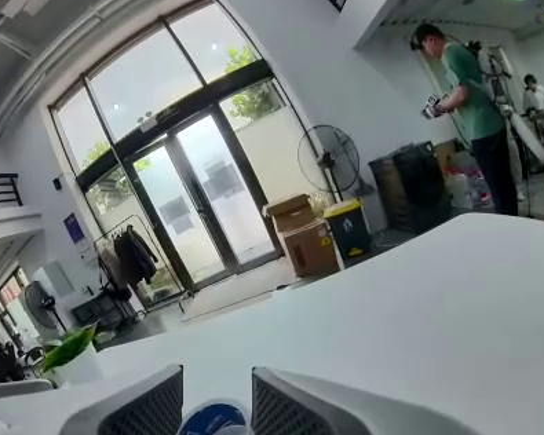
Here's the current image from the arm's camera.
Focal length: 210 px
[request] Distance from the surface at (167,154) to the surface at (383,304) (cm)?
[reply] 311.1 centimeters
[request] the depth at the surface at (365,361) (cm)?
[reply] 21.4 centimeters
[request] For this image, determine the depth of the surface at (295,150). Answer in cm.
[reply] 289.1 centimeters
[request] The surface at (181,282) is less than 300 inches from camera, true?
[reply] Yes
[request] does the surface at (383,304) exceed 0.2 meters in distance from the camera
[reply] Yes
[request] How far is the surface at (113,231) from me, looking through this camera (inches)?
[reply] 95.9 inches
